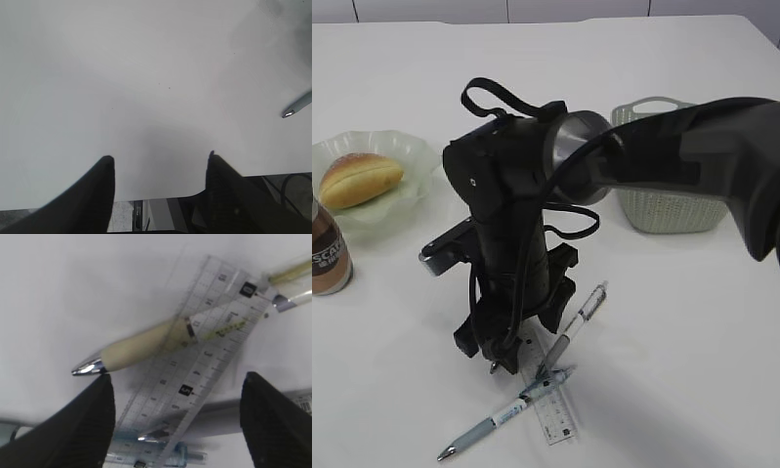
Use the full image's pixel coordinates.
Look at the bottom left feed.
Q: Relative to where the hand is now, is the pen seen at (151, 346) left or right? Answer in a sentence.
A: Measured against the claw, the pen seen at (151, 346) lies left.
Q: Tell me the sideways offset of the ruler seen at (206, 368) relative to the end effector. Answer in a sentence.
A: Centering the tool tip on the ruler seen at (206, 368) calls for a sideways translation of 12 millimeters right.
